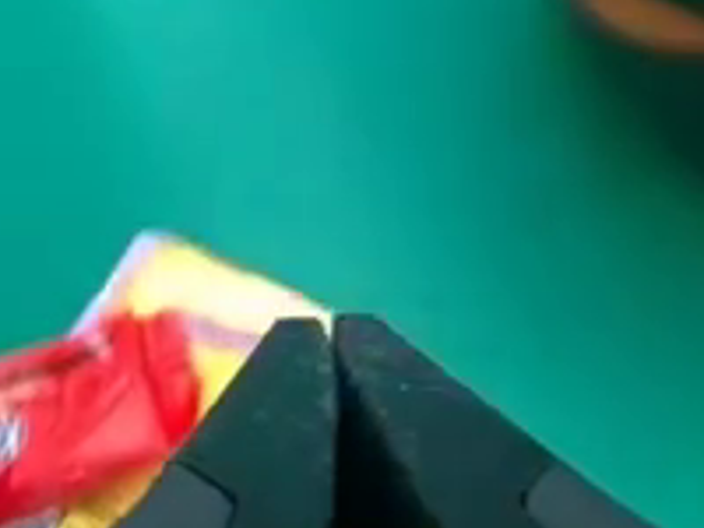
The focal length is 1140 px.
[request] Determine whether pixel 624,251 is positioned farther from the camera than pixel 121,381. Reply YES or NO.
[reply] YES.
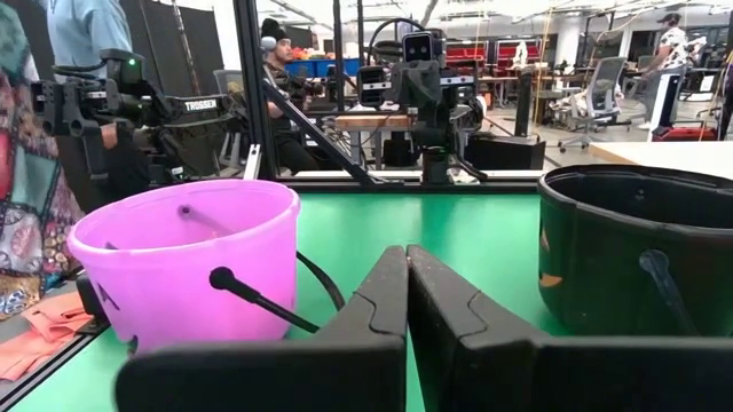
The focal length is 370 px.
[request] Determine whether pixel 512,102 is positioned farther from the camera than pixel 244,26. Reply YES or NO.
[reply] YES.
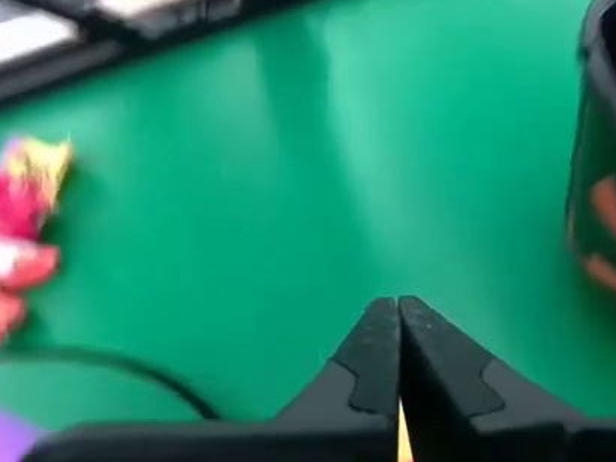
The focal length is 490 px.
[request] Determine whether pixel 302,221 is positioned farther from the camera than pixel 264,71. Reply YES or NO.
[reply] NO.
